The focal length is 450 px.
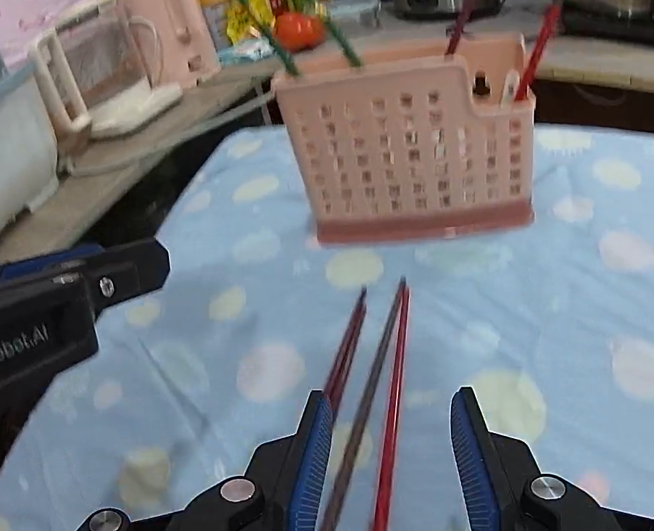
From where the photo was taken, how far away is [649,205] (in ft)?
1.047

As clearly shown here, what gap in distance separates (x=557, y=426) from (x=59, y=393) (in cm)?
38.4

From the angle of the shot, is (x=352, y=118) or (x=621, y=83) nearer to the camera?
(x=352, y=118)

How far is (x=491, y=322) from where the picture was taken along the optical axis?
27.5cm

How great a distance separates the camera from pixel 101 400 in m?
0.314

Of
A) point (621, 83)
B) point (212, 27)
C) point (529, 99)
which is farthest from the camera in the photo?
point (212, 27)

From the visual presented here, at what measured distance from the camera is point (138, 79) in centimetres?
63.2

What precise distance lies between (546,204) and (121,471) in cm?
39.3

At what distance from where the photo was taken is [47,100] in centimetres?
53.7

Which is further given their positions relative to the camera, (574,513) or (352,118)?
(352,118)

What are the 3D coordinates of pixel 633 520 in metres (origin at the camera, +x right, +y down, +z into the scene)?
(0.057, 0.048, 0.060)

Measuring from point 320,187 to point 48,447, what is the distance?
12.10 inches

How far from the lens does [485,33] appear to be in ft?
2.357

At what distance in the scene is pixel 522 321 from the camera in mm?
269

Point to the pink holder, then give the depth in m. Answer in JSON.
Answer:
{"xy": [409, 146], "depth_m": 0.311}

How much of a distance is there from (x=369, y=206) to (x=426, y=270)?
7.0 cm

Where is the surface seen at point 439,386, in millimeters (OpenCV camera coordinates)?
(65, 71, 253)

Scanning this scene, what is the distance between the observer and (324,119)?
309 mm

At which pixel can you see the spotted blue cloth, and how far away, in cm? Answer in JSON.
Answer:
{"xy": [641, 314], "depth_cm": 24.4}
